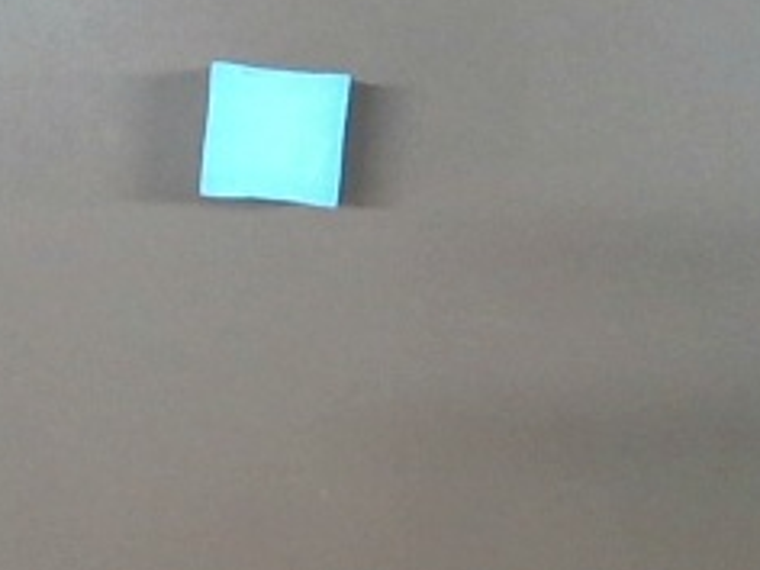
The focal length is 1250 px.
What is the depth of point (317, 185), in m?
0.548
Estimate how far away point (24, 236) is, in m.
0.614
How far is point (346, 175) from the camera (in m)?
0.605
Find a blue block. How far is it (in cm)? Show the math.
Position in the image: (275, 123)
Edge pixels: (208, 129), (343, 141)
Size in the image = sqrt((343 - 208)^2 + (141 - 129)^2) = 136 px
Real size ≈ 5.9 cm
Distance = focal length * real size / size in the image = 1250 * 5.9 / 136 = 54.2 cm
